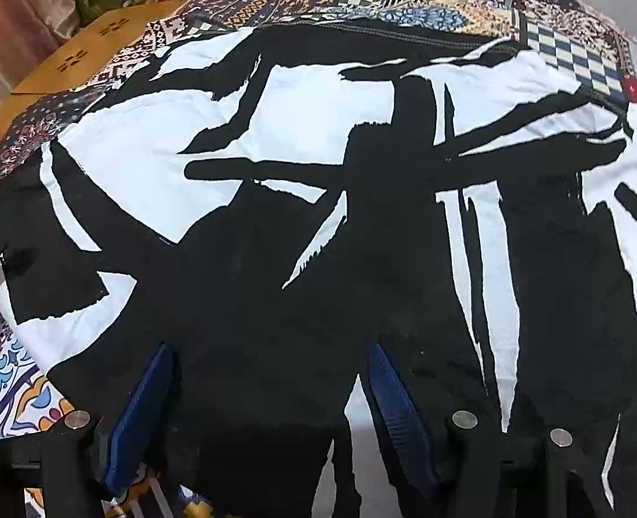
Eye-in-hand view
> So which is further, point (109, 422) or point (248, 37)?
point (248, 37)
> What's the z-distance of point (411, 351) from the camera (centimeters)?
11.1
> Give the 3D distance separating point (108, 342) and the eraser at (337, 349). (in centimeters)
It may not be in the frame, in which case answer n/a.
n/a
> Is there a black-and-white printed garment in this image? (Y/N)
Y.
